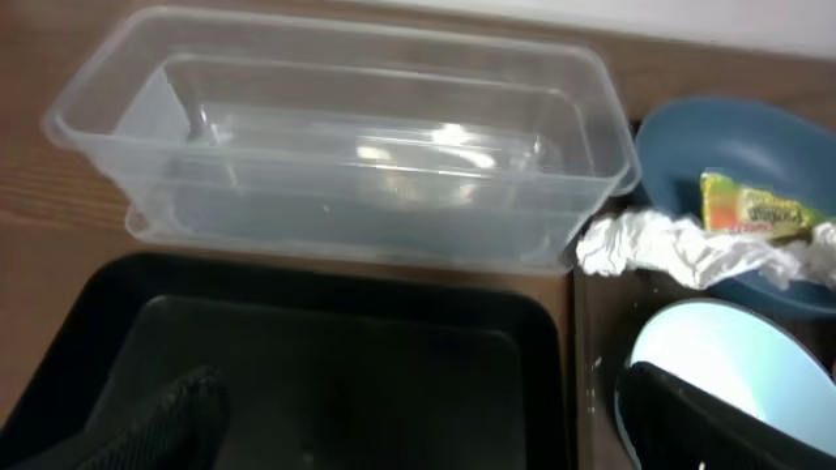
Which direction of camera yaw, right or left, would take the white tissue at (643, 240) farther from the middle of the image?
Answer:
left
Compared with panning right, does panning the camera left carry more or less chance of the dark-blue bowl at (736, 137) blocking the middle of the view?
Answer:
less
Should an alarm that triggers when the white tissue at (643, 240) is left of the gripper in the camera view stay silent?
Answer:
yes
